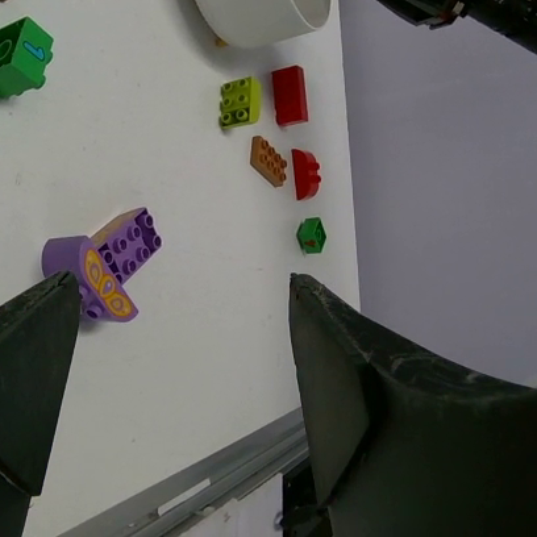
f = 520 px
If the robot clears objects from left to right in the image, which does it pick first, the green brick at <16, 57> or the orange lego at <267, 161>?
the green brick
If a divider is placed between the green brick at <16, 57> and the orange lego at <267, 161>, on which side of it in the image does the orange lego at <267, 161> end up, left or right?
right
